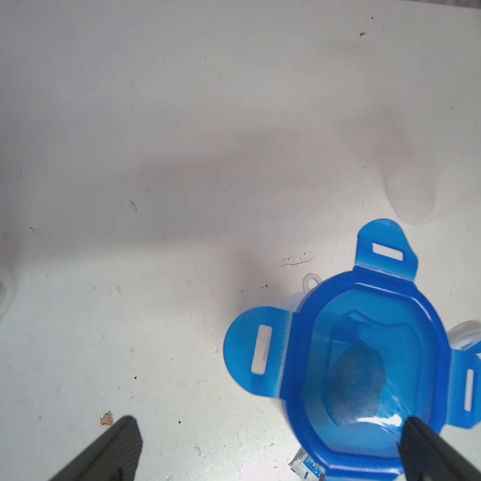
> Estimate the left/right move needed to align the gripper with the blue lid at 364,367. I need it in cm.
4.8 cm right
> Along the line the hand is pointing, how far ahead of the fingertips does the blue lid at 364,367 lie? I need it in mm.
33 mm
